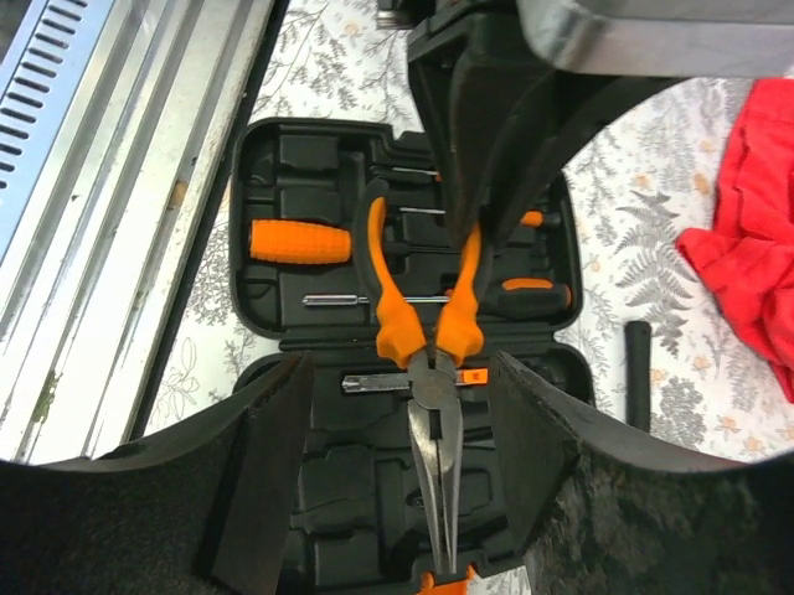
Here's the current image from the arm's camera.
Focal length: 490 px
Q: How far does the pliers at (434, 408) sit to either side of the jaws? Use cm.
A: right by 1.2 cm
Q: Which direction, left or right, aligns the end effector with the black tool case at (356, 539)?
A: left
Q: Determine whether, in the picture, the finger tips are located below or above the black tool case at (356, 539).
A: above
